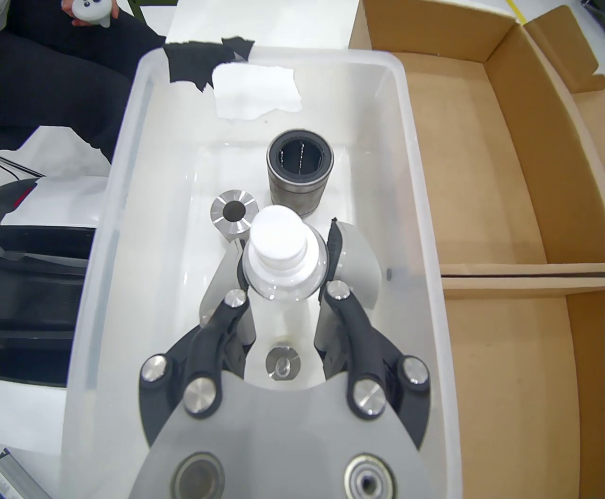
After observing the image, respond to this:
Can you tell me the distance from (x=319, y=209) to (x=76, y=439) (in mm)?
236

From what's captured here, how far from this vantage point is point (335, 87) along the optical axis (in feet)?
0.61

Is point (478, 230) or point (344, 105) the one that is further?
point (478, 230)

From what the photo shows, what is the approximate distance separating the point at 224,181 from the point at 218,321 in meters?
0.19

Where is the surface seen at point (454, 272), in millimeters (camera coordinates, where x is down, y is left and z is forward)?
(24, -109, 153)

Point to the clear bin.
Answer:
[410, 155]

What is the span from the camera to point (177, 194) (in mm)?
230

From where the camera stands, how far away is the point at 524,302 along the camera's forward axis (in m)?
0.21

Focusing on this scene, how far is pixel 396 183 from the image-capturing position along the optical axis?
15.7 cm

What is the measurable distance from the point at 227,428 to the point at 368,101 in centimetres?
23.3

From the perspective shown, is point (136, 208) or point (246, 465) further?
point (136, 208)

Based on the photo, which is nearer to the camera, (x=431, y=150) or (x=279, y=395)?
(x=279, y=395)

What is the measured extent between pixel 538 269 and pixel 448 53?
1.010 ft

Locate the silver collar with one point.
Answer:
[234,214]

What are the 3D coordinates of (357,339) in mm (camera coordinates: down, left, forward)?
(33, -19, 72)

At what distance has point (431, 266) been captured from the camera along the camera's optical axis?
12.4 centimetres

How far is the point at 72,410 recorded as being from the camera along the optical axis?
10.6cm

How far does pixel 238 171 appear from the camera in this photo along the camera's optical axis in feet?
0.79

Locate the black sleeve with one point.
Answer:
[299,172]

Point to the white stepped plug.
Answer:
(278,239)

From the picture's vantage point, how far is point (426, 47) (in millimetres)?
283
